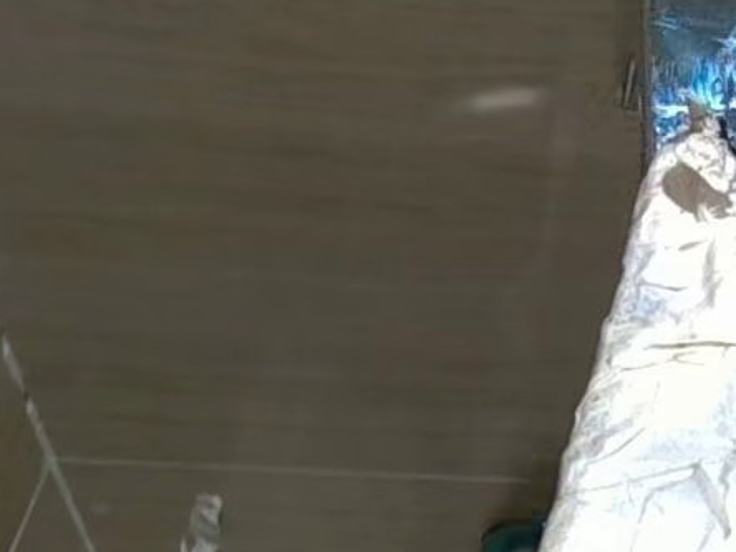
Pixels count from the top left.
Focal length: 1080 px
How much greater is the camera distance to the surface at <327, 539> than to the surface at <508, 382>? 12.3 centimeters
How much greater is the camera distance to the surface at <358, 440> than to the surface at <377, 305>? 8.1 centimeters
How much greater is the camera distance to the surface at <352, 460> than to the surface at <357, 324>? 8.4 centimeters
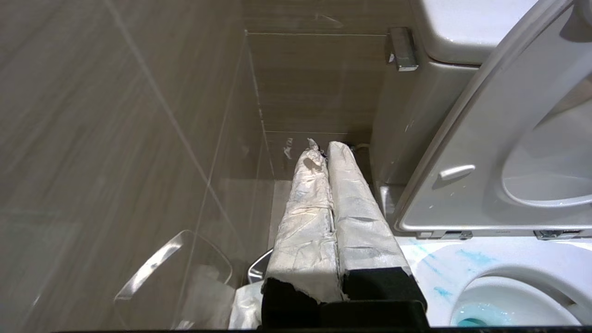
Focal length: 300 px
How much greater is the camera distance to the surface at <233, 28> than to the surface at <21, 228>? 39.6 centimeters
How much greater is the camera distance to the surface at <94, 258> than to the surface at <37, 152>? 4.3 centimeters
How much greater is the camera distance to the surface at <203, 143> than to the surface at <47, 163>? 24.7 centimeters
